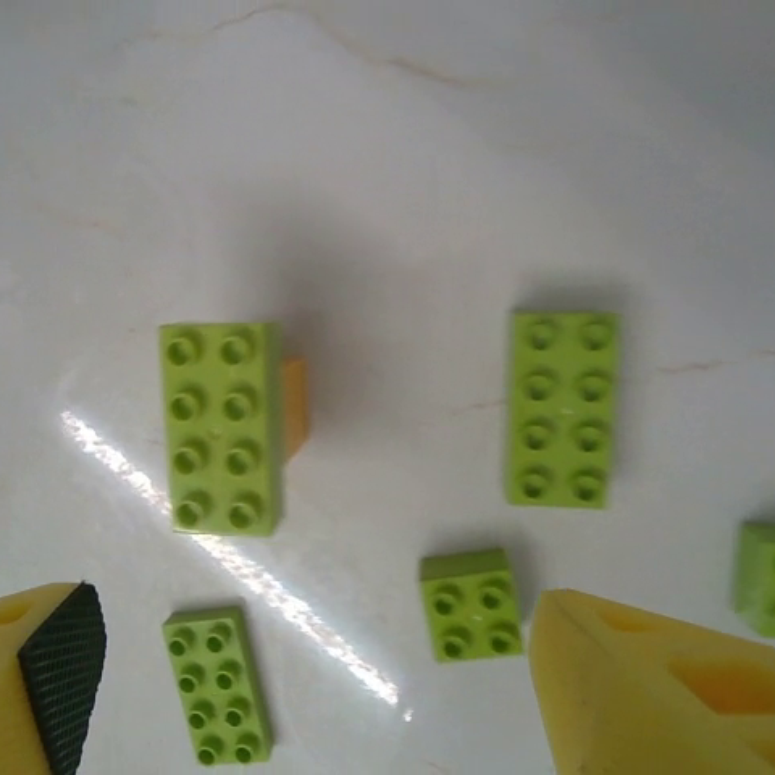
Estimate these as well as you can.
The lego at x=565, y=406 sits 14 centimetres from the gripper's fingertips.
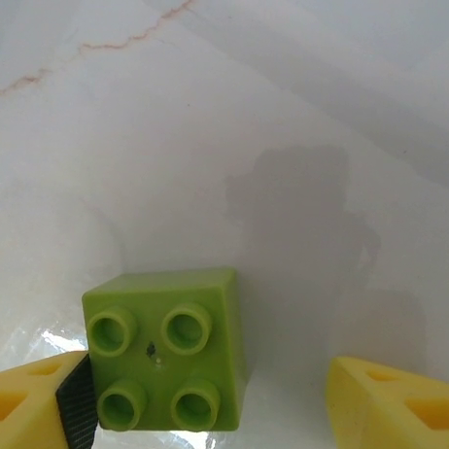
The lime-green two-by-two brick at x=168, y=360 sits 2 centimetres from the gripper's fingertips.
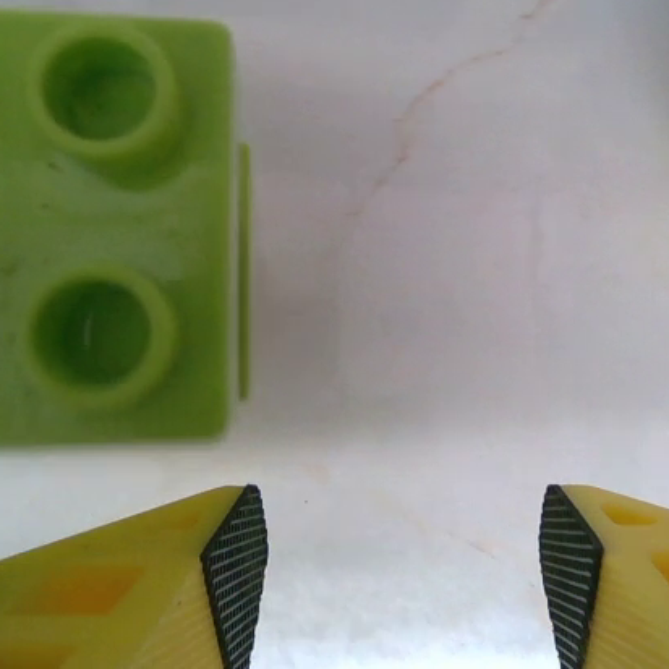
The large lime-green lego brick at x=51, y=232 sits 6 centimetres from the gripper's fingertips.
